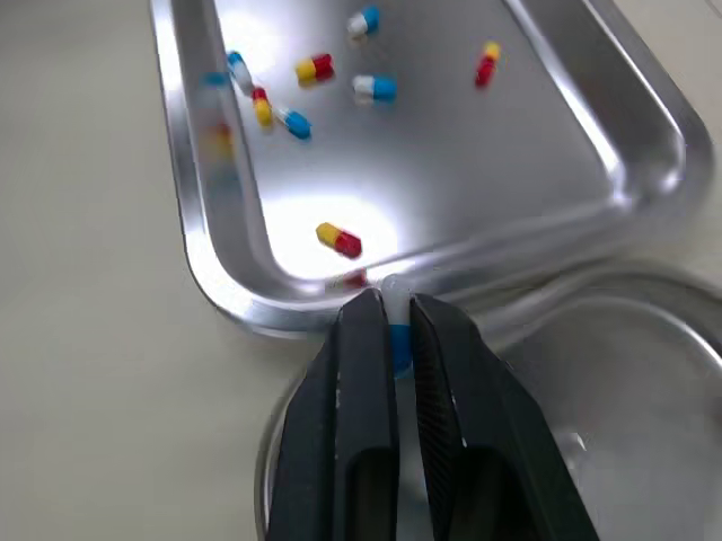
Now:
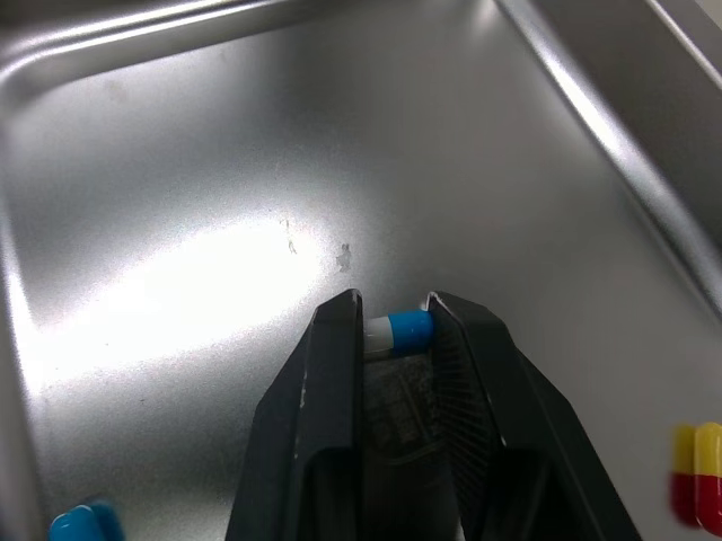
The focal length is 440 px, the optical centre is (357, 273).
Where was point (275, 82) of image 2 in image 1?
out of view
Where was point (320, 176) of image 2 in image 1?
out of view
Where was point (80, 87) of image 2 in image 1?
out of view
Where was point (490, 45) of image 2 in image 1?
out of view
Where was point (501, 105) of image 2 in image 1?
out of view
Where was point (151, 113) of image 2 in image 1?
out of view
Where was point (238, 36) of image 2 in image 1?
out of view
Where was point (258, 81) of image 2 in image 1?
out of view
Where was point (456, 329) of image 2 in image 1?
on the gripper
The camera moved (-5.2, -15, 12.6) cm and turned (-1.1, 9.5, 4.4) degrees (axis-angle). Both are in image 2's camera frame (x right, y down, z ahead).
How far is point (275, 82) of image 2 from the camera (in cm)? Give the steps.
Match in image 1: out of view, so can't triangulate
Depth by eye ≈ 12.8 cm
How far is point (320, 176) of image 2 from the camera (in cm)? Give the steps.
Match in image 1: out of view, so can't triangulate
Depth by eye ≈ 11.8 cm
